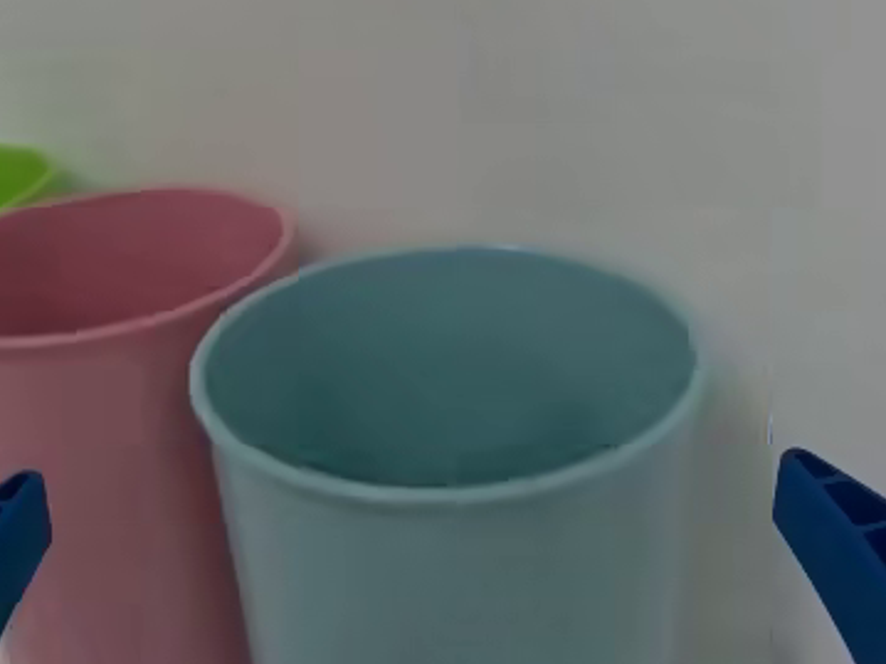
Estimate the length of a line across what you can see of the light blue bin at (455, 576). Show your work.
Actual size ≈ 13.7 cm
Opposite edges: (250, 623), (674, 623)
Apparent size = 674 - 250 = 424 px
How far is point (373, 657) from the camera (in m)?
0.28
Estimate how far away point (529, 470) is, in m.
0.40
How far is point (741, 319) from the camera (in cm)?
36.4
